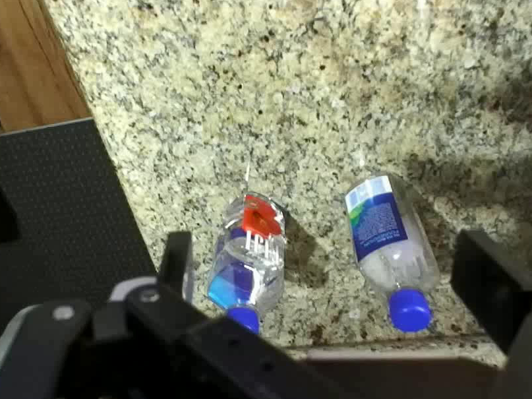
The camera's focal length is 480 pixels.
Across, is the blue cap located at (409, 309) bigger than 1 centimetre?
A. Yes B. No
A.
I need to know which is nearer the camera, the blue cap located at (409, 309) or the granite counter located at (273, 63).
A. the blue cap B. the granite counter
A.
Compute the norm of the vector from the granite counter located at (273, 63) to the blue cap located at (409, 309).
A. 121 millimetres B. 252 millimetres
B.
